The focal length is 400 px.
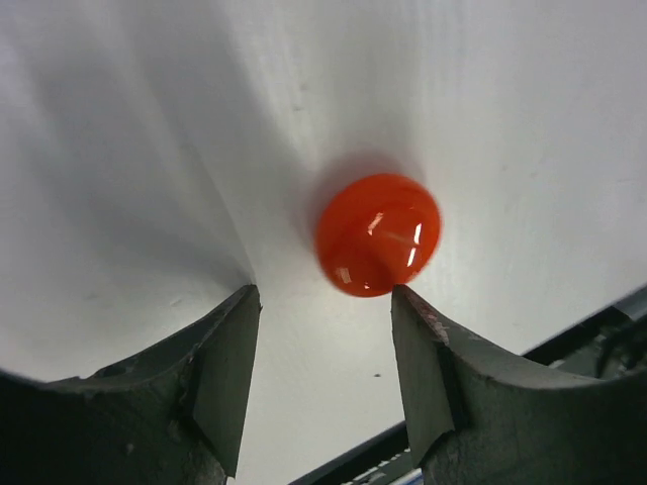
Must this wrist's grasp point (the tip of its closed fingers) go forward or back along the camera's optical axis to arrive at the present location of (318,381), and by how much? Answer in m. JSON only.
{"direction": "forward", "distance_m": 0.049}

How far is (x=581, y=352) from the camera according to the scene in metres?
0.327

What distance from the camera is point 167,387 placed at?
6.4 cm

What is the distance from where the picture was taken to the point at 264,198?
0.421 ft

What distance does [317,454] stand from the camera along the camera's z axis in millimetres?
242

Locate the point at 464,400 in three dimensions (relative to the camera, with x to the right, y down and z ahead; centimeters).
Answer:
(2.4, 2.8, 6.9)

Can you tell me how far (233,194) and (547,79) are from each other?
126 millimetres

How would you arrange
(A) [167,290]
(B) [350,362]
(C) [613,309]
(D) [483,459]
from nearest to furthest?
(D) [483,459]
(A) [167,290]
(B) [350,362]
(C) [613,309]

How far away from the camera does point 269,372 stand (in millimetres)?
178

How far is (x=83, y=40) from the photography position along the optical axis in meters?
0.087

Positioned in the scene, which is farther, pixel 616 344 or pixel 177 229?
pixel 616 344

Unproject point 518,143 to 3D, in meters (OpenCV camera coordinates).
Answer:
(0.078, -0.041, 0.163)

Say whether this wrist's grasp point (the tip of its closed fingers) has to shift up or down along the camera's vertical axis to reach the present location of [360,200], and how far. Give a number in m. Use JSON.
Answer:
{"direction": "up", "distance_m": 0.033}

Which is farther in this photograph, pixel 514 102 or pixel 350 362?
pixel 350 362

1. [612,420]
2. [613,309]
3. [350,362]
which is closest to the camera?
[612,420]

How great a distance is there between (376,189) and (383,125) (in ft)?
0.071

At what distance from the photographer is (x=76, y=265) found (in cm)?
11.4

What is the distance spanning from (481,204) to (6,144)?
0.166 meters

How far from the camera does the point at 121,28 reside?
8.9cm

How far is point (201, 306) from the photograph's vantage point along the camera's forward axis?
0.142 meters

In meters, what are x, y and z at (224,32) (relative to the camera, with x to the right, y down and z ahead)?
(-0.026, -0.052, 0.098)

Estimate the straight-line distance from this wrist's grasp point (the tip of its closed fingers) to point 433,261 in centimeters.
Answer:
6.1

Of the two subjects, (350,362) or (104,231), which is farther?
(350,362)

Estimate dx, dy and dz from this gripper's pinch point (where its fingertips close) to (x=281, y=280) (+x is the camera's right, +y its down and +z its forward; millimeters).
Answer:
(-16, -4, 1)

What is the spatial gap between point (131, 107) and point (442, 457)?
0.110 metres

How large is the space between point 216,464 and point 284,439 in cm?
13.7

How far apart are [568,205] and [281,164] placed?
0.527ft
